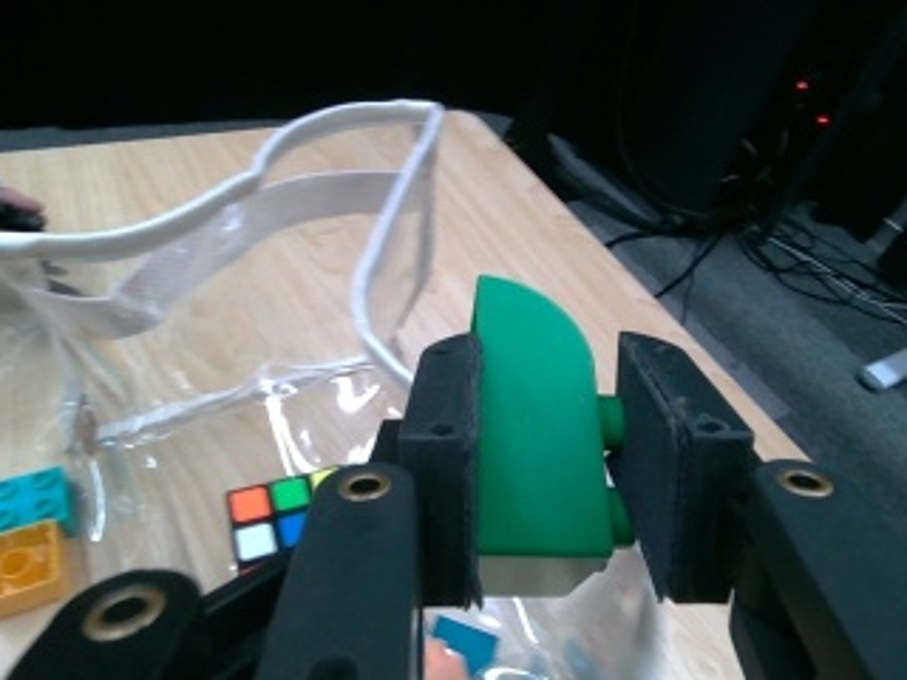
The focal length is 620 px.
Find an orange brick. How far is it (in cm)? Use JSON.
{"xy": [18, 565], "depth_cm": 27.9}
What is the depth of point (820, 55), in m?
1.63
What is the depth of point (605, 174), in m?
1.79
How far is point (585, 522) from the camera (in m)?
0.09
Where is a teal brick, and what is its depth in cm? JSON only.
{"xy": [29, 497], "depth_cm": 29.5}
